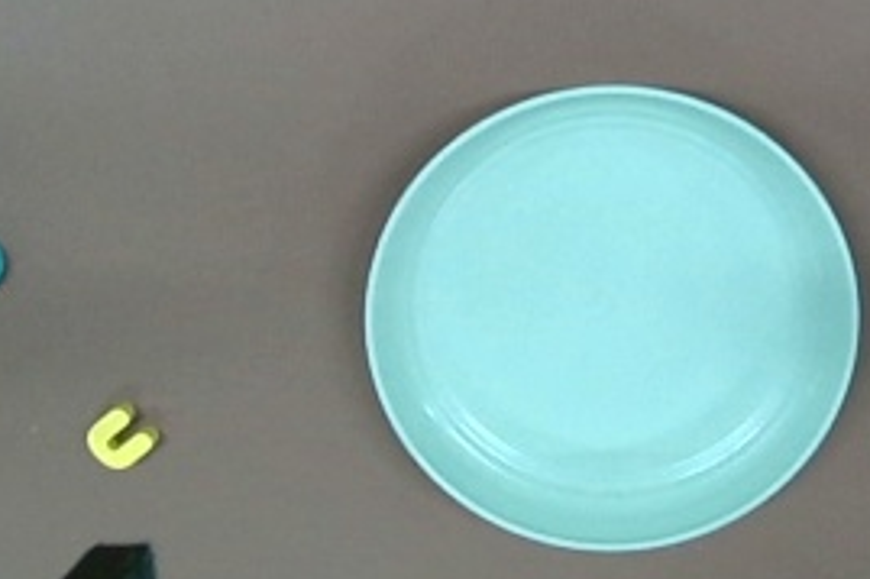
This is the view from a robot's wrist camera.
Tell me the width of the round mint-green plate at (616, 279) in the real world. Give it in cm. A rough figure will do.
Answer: 20cm or so.
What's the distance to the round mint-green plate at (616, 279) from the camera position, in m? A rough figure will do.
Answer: Around 0.52m.
